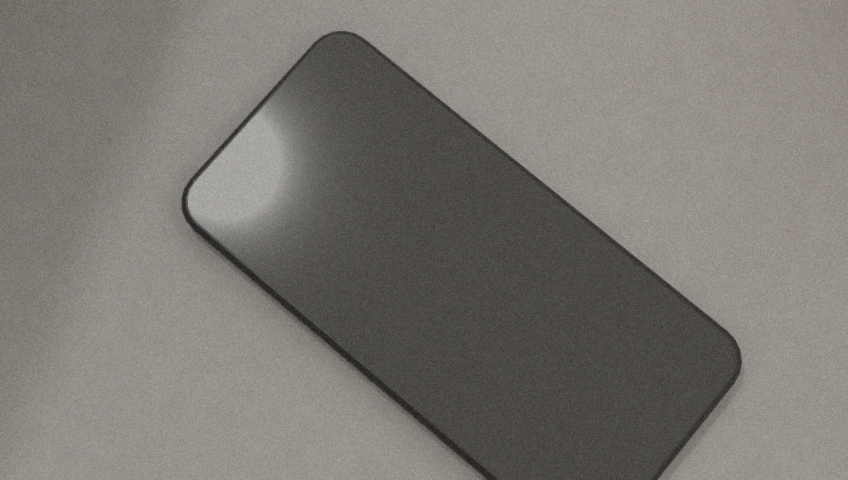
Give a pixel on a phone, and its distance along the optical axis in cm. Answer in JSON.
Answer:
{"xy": [457, 276], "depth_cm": 36.4}

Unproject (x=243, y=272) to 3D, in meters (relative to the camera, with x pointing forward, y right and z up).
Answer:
(0.368, -0.048, -0.009)

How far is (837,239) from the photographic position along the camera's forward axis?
375 millimetres

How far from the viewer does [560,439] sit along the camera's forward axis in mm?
355

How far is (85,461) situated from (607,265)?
147 millimetres

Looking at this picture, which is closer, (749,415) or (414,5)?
(749,415)

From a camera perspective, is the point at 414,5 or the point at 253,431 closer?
the point at 253,431

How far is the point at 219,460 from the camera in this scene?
363 mm

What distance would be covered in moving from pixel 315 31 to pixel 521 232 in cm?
8.3

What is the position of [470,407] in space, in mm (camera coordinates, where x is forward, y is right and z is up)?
(357, 12, -44)

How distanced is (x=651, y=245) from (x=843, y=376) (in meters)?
0.06

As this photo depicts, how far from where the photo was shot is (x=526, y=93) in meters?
0.38

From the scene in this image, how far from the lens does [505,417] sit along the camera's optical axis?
1.170ft

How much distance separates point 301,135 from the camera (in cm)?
37.3

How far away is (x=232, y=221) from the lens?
36.8 centimetres

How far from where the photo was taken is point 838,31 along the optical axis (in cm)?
38.7

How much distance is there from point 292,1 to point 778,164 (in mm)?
143
